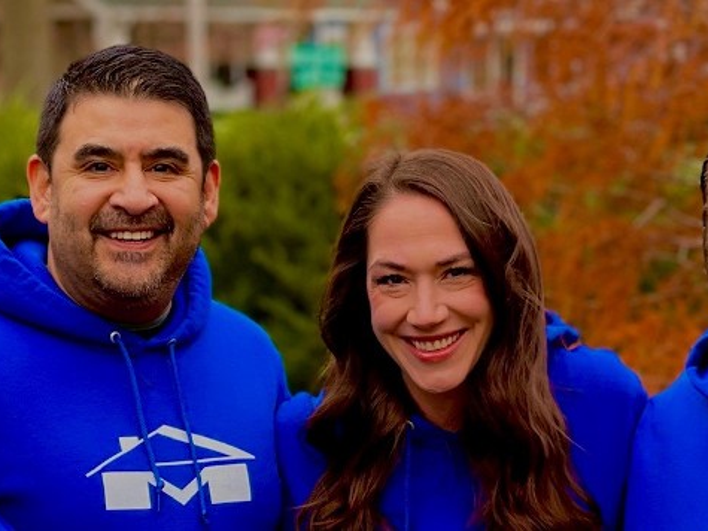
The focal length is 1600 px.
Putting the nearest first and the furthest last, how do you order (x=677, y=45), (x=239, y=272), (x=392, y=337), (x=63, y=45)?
1. (x=392, y=337)
2. (x=677, y=45)
3. (x=239, y=272)
4. (x=63, y=45)

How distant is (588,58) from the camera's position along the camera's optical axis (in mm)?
6118

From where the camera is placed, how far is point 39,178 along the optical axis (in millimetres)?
3953

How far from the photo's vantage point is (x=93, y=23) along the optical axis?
30.4m

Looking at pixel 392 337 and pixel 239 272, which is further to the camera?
pixel 239 272

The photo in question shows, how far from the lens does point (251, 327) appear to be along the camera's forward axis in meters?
4.42

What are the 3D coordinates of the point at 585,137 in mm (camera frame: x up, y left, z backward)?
(514, -932, -6470)

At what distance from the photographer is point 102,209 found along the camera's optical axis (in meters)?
3.78

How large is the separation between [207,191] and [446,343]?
755mm

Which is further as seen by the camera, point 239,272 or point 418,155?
point 239,272

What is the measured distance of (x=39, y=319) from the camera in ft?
12.8

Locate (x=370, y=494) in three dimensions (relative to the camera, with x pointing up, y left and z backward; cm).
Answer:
(-54, -4, -376)

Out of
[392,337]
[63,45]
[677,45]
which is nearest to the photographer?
[392,337]

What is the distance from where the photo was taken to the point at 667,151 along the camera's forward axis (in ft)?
20.6

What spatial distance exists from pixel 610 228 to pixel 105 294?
2.87 m

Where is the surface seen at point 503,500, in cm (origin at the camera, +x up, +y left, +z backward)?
(-54, -34, -370)

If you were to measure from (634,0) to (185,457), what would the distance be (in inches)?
115

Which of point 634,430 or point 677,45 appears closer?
point 634,430

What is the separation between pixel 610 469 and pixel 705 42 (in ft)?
8.44

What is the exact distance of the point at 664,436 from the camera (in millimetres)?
3700

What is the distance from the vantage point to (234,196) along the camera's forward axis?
9002mm

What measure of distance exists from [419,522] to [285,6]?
5.21 metres

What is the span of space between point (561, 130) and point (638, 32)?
684mm
